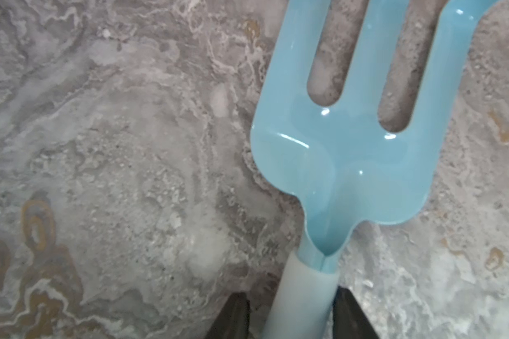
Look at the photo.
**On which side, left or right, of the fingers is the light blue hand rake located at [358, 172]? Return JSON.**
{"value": "right"}

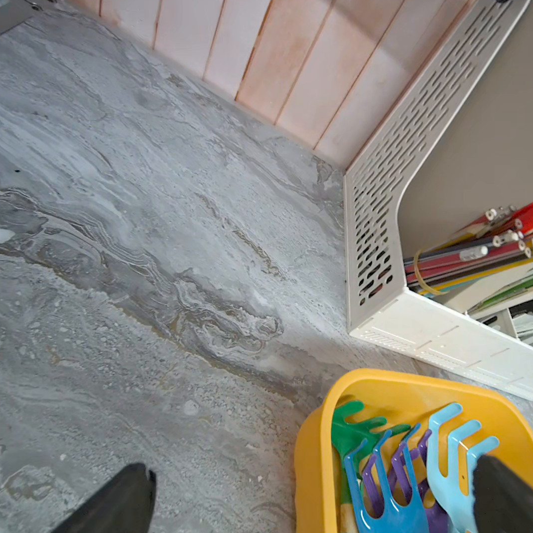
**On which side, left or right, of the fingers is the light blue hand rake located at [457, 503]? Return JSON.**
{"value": "right"}

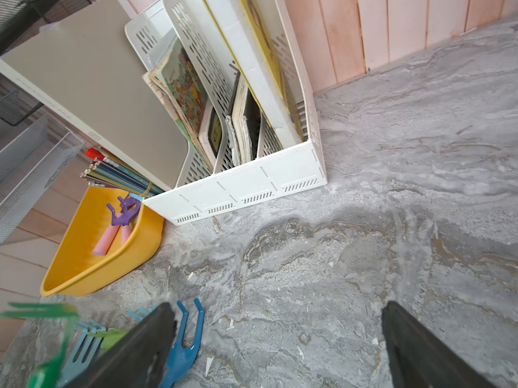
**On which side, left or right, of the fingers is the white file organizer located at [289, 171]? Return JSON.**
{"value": "right"}

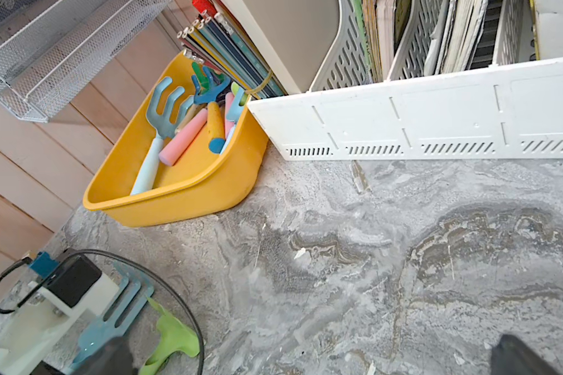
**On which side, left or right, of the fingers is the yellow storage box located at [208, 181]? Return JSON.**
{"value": "left"}

